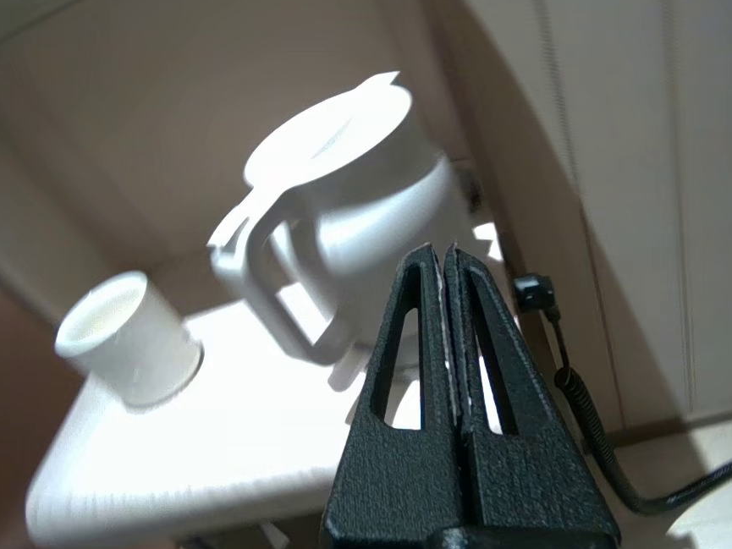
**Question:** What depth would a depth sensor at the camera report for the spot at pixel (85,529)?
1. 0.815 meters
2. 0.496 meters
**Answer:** 2.

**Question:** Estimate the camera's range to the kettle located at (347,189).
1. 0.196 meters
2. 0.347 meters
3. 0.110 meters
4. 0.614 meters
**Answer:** 2.

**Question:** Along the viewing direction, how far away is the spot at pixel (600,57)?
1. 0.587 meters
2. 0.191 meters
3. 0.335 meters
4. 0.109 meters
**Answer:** 1.

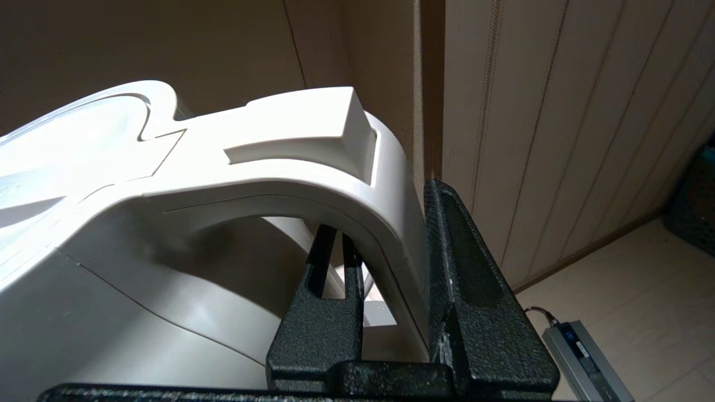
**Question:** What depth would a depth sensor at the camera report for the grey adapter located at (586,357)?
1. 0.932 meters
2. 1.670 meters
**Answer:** 1.

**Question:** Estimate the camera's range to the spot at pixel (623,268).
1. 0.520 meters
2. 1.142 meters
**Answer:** 2.

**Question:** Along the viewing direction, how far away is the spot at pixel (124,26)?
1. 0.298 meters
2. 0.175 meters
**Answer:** 1.

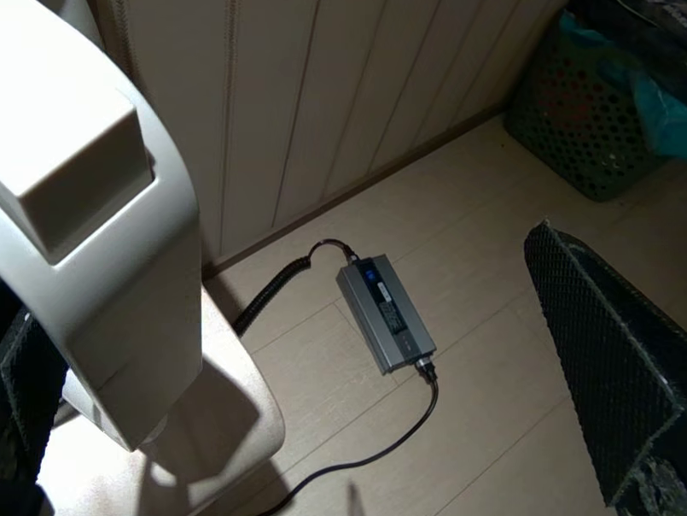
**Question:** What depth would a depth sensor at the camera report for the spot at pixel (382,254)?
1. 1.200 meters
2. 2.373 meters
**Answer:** 1.

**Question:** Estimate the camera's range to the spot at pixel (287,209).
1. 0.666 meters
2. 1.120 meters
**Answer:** 2.

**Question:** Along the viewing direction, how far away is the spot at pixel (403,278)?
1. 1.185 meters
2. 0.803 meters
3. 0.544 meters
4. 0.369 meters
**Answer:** 1.

